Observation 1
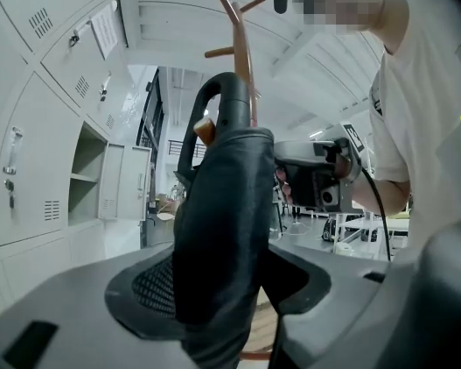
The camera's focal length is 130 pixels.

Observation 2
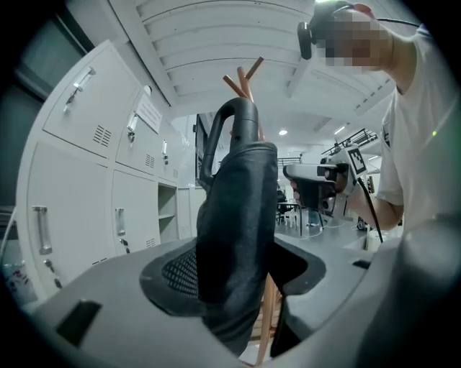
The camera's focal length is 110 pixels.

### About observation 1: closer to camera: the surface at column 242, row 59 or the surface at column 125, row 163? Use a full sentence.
Comparing the surface at column 242, row 59 with the surface at column 125, row 163, the nearer to the camera is the surface at column 242, row 59.

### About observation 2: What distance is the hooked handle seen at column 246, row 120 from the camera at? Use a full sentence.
The distance between the camera and the hooked handle seen at column 246, row 120 comes out to 10.5cm.

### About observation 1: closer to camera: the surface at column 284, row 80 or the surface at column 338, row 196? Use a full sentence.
Between the surface at column 284, row 80 and the surface at column 338, row 196, the one closer to the camera is the surface at column 338, row 196.

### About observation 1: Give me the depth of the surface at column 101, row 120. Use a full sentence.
Looking through the camera, the surface at column 101, row 120 is about 41.7cm away.

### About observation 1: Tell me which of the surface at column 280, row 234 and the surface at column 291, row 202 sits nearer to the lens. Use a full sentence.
Of the surface at column 291, row 202 and the surface at column 280, row 234, the one nearer the lens is the surface at column 291, row 202.

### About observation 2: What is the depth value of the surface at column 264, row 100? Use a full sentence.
Looking through the camera, the surface at column 264, row 100 is about 147.7cm away.

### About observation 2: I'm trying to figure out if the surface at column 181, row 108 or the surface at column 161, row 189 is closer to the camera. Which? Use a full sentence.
Between the surface at column 181, row 108 and the surface at column 161, row 189, the lens is nearest to the surface at column 161, row 189.

